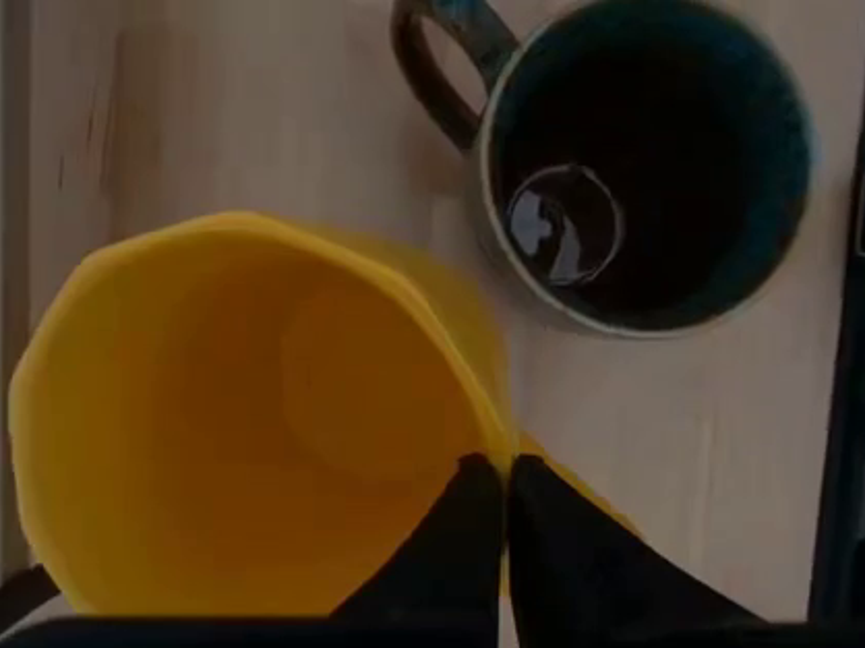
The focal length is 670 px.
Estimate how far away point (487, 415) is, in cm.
10.6
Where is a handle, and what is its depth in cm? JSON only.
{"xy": [483, 42], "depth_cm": 20.0}
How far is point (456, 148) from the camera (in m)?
0.296
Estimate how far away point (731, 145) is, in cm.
22.3
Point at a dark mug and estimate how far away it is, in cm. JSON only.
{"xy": [636, 137], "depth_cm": 25.8}
